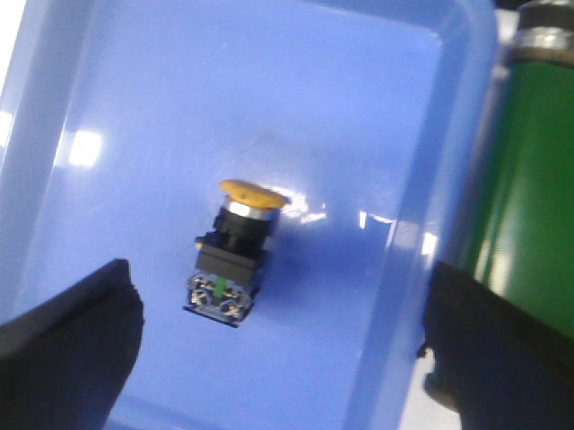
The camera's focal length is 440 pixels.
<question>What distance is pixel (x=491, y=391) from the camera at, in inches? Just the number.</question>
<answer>3.2</answer>
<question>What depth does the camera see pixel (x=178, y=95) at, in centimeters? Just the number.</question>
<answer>28.4</answer>
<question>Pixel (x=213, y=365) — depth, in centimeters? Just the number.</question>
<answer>27.6</answer>
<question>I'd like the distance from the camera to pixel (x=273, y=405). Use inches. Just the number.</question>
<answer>10.7</answer>
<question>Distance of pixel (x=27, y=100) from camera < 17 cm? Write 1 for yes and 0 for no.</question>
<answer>0</answer>
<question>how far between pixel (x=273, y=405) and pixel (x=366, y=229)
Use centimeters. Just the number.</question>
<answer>12.2</answer>
